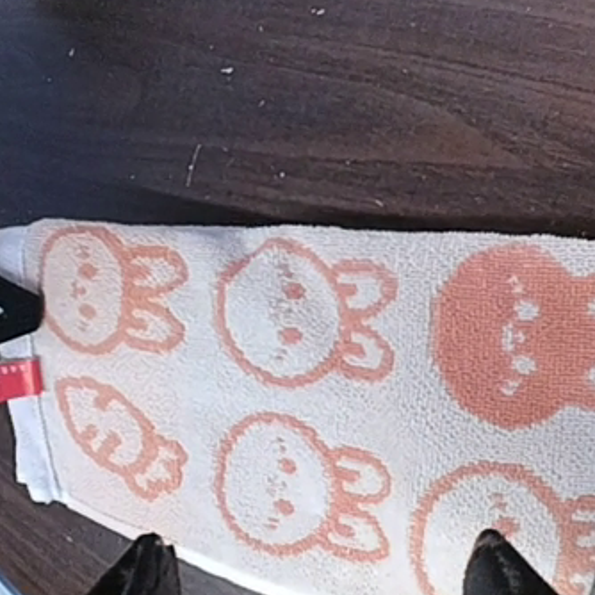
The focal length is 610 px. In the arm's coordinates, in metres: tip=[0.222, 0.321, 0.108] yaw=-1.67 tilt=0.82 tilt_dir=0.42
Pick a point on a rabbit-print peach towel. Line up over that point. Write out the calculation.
Rabbit-print peach towel: pixel (317, 405)
Spot straight below the gripper: (449, 496)
Gap right in the image: about -0.040 m
Gap up in the image: about 0.028 m
Image right, in the arm's axes = (cos(yaw), sin(yaw)) = (cos(-1.67), sin(-1.67)) = (-0.099, -0.995)
Image up, in the arm's axes = (-sin(yaw), cos(yaw)) = (0.995, -0.099)
Move = gap right * image right + gap up * image up = -0.040 * (-0.099, -0.995) + 0.028 * (0.995, -0.099) = (0.032, 0.037) m
Goal = tip + move = (0.222, 0.321) + (0.032, 0.037) = (0.254, 0.358) m
Distance to move = sqrt(0.032^2 + 0.037^2) = 0.049 m
Lined up already (within 0.02 m)? 0.049 >= 0.02, so no
